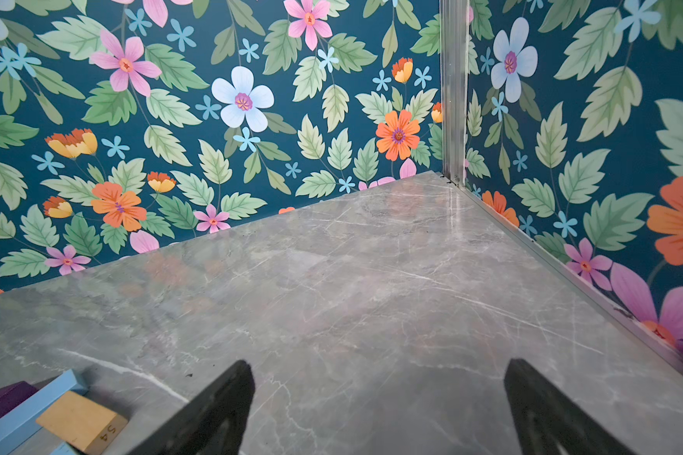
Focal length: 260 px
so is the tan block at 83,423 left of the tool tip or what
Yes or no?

yes

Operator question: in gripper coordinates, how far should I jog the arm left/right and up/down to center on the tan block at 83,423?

23.9 cm left / 14.2 cm down

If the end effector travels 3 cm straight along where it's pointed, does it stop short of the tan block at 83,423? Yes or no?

yes

